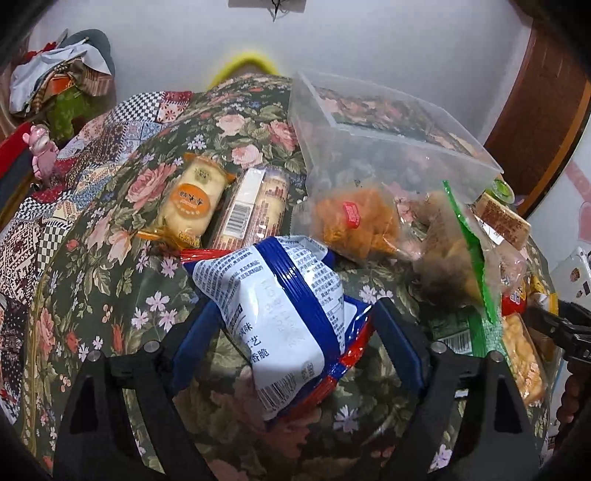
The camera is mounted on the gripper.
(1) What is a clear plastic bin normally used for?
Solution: It is normally used for storing or carrying things.
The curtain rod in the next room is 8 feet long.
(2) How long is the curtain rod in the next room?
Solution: The curtain rod in the next room is 8 feet long.
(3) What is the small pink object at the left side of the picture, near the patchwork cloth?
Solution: It looks like a small pink toy figure.
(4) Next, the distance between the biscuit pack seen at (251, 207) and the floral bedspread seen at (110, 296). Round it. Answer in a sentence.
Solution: The actual distance between the biscuit pack seen at (251, 207) and the floral bedspread seen at (110, 296) is close to 5 inches.
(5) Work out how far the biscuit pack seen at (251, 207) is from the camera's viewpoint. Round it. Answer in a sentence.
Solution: The distance from the camera to the biscuit pack seen at (251, 207) comes out to 6 inches.
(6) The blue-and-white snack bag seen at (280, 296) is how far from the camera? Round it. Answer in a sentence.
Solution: Relative to the camera, the blue-and-white snack bag seen at (280, 296) sits at a depth of 4 inches.
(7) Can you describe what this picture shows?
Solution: Packaged snacks and a clear plastic bin sit on a dark floral cloth, with black gripper jaws in the foreground around a blue, white and red bag.
